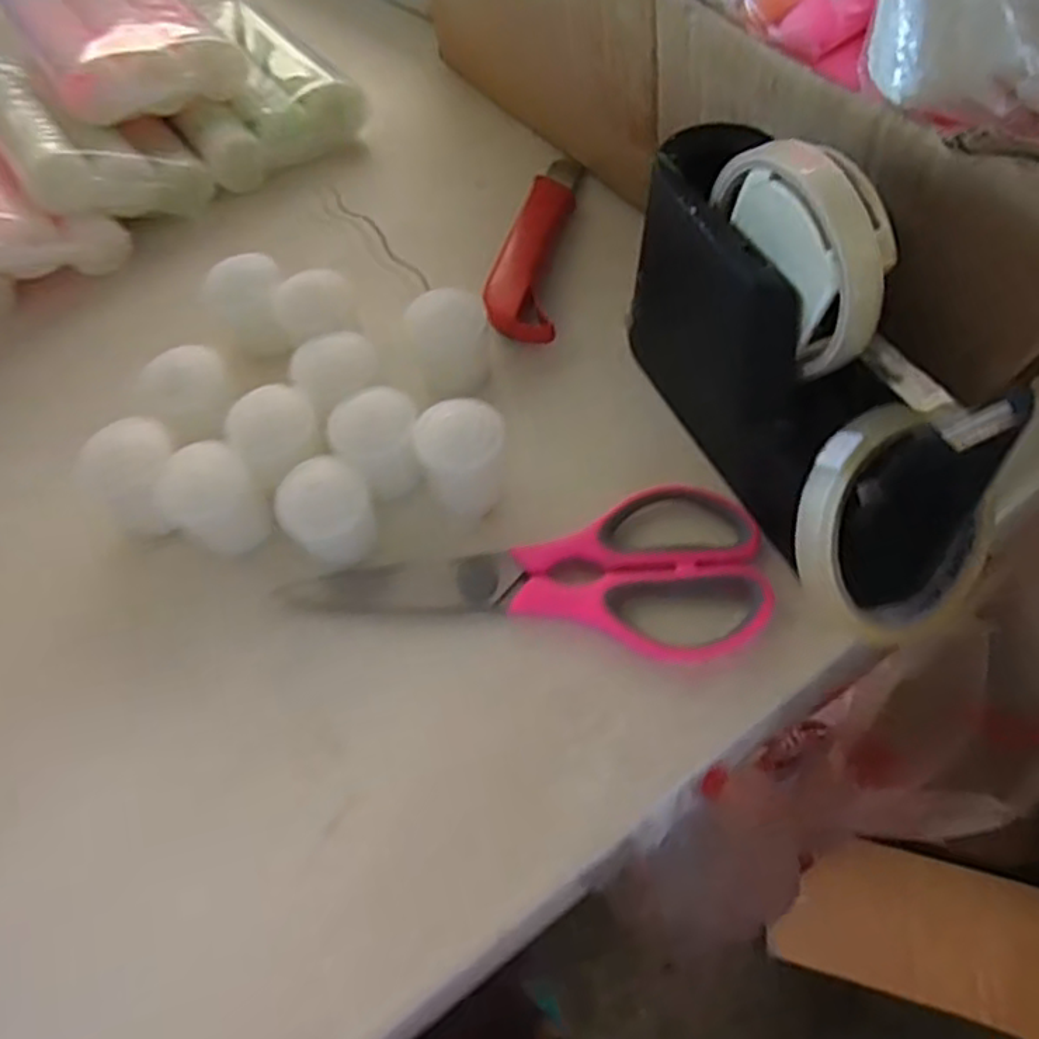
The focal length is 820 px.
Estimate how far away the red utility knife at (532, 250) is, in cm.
44.3
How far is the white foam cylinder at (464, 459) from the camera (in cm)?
35.4
